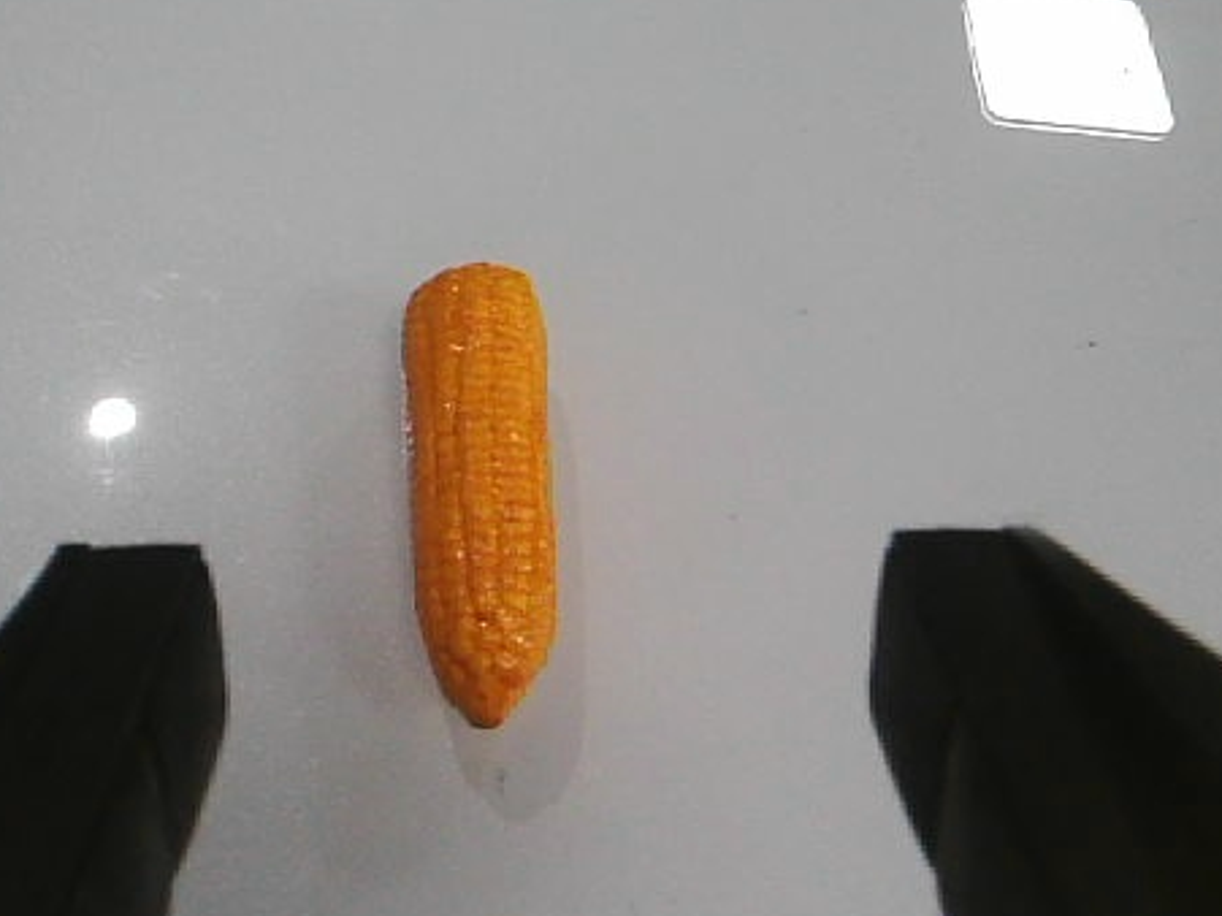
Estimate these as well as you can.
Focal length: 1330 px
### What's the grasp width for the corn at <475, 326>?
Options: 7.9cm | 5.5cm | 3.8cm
3.8cm

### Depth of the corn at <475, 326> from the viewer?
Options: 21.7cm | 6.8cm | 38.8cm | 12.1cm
38.8cm

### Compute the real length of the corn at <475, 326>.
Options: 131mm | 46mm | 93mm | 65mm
131mm

